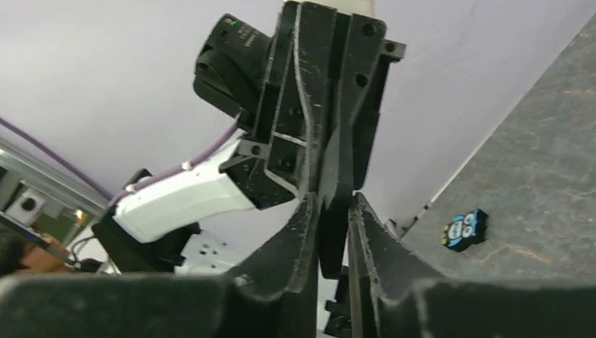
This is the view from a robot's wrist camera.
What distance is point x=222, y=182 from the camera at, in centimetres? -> Approximately 39.6 centimetres.
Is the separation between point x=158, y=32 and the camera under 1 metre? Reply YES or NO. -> YES.
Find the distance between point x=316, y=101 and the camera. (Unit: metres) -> Approximately 0.204 metres.
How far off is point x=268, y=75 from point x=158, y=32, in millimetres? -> Approximately 550 millimetres.
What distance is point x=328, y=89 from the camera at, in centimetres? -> Approximately 21.3 centimetres.
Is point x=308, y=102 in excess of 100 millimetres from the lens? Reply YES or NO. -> YES.
